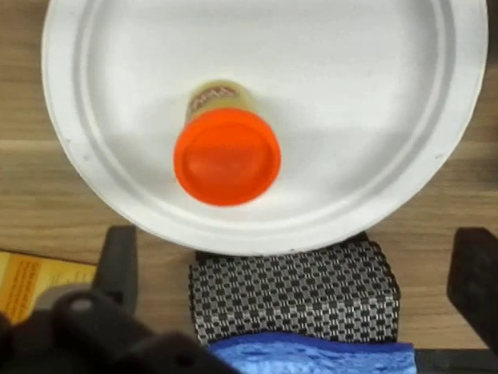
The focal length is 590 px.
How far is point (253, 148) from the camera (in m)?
0.269
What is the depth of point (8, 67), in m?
0.308
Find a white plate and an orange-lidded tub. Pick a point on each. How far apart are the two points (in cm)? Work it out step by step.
White plate: pixel (267, 19), depth ≈ 29.4 cm
Orange-lidded tub: pixel (226, 146), depth ≈ 26.8 cm
Offset in the image plane ≈ 6.8 cm
Depth offset = 29.4 - 26.8 = 2.6 cm
Total distance = √(offset in the image plane² + depth offset²) = √(6.8² + 2.6²) = 7.3 cm
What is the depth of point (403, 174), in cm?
31.9
